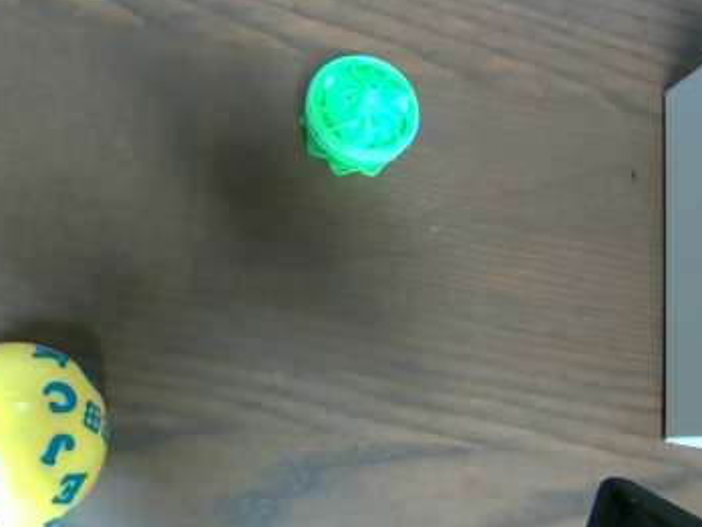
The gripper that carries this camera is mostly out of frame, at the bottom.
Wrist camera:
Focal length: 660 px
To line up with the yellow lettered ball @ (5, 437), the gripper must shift left.
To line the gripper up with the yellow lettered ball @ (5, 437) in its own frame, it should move 0.08m to the left and 0.06m down.
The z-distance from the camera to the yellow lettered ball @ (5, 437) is 0.20m.
